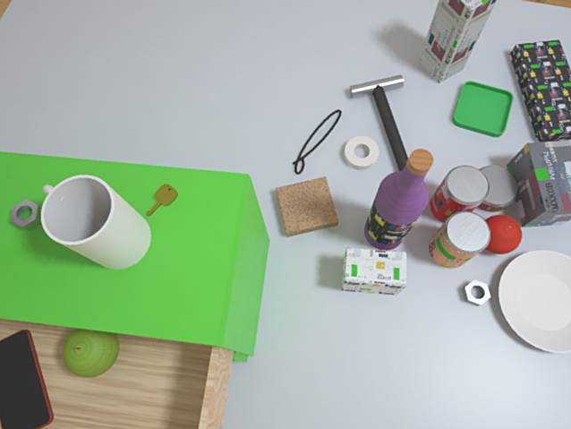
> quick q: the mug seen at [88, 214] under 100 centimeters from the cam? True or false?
true
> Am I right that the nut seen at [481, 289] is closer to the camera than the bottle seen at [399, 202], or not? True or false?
false
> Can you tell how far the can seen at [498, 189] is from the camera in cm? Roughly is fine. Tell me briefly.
82 centimeters.
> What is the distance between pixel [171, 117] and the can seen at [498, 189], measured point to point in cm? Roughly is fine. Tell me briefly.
About 67 centimeters apart.
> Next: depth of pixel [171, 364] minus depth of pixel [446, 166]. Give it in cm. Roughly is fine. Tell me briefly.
-25 centimeters.
